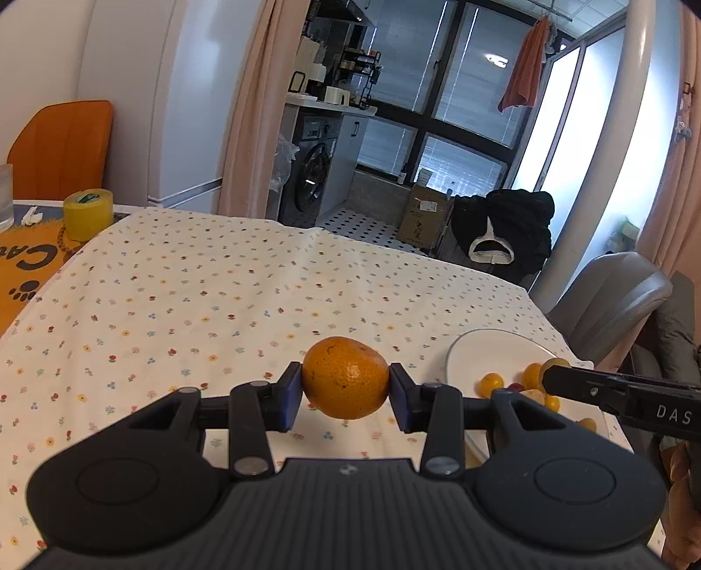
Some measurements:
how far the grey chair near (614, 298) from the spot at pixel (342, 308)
42.0 in
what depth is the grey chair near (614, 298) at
34.1 in
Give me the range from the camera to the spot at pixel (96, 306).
9.4 in
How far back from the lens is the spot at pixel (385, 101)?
96.9 in
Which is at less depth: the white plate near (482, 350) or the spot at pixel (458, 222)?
the white plate near (482, 350)
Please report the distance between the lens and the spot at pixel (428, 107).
92.4 in
